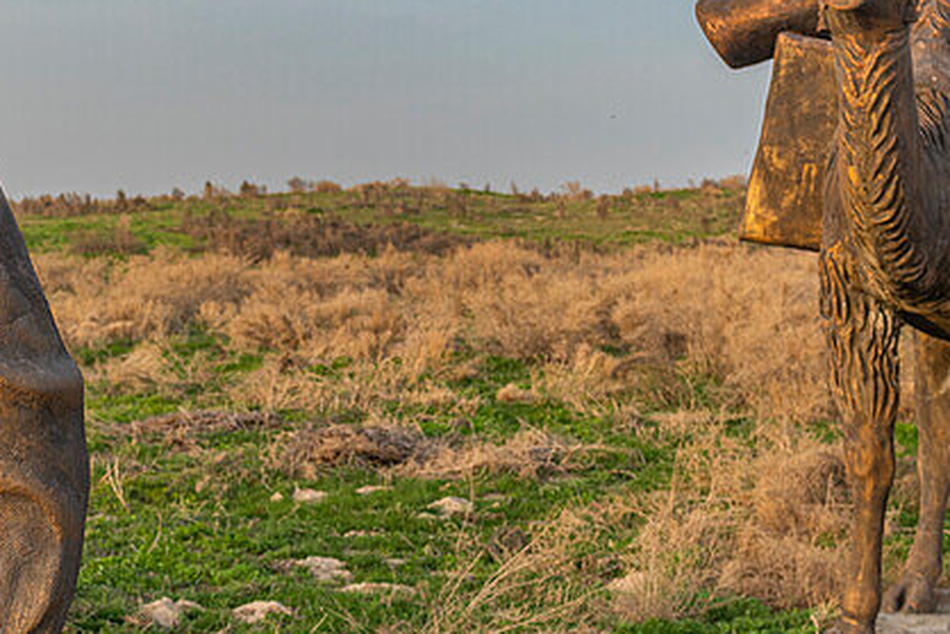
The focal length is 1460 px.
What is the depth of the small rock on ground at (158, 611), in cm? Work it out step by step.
Endpoints: (126, 621), (201, 607)
Real size ≈ 36.4 cm
Apparent size = √((201 - 126)² + (621 - 607)²) = 76 px
Distance from the camera = focal length × real size / apparent size = 1460 × 36.4 / 76 = 699.3 cm
